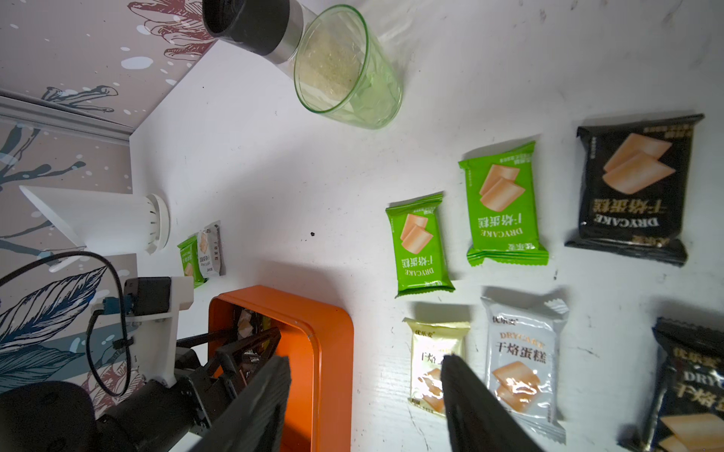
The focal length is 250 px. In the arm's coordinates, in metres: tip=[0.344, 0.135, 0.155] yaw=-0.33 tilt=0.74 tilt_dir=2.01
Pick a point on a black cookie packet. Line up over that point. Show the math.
Black cookie packet: pixel (639, 154)
Where the gripper would land: (454, 294)
Gap right in the image ~ 0.110 m
Gap up in the image ~ 0.090 m
Image right, in the arm's axes = (cos(yaw), sin(yaw)) = (cos(-0.33), sin(-0.33)) = (0.946, -0.324)
Image up, in the arm's axes = (-sin(yaw), cos(yaw)) = (0.324, 0.946)
Move = gap right * image right + gap up * image up = 0.110 * (0.946, -0.324) + 0.090 * (0.324, 0.946) = (0.133, 0.049) m
New position = tip + move = (0.344, 0.135) + (0.133, 0.049) = (0.477, 0.184) m
Length of the move = sqrt(0.133**2 + 0.049**2) = 0.142 m
Already lined up (within 0.02 m)? 0.142 >= 0.02, so no
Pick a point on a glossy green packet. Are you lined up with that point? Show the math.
Glossy green packet: pixel (499, 176)
Where the gripper would land: (454, 294)
Gap right in the image ~ 0.037 m
Gap up in the image ~ 0.088 m
Image right, in the arm's axes = (cos(yaw), sin(yaw)) = (cos(-0.33), sin(-0.33)) = (0.946, -0.324)
Image up, in the arm's axes = (-sin(yaw), cos(yaw)) = (0.324, 0.946)
Move = gap right * image right + gap up * image up = 0.037 * (0.946, -0.324) + 0.088 * (0.324, 0.946) = (0.064, 0.071) m
New position = tip + move = (0.344, 0.135) + (0.064, 0.071) = (0.408, 0.206) m
Length of the move = sqrt(0.064**2 + 0.071**2) = 0.096 m
Lined up (within 0.02 m)? 0.096 >= 0.02, so no
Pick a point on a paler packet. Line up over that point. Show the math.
Paler packet: pixel (524, 332)
Where the gripper would land: (454, 294)
Gap right in the image ~ 0.050 m
Gap up in the image ~ -0.017 m
Image right, in the arm's axes = (cos(yaw), sin(yaw)) = (cos(-0.33), sin(-0.33)) = (0.946, -0.324)
Image up, in the arm's axes = (-sin(yaw), cos(yaw)) = (0.324, 0.946)
Move = gap right * image right + gap up * image up = 0.050 * (0.946, -0.324) + (-0.017) * (0.324, 0.946) = (0.042, -0.032) m
New position = tip + move = (0.344, 0.135) + (0.042, -0.032) = (0.386, 0.103) m
Length of the move = sqrt(0.042**2 + (-0.032)**2) = 0.053 m
Already lined up (within 0.02 m)? 0.053 >= 0.02, so no
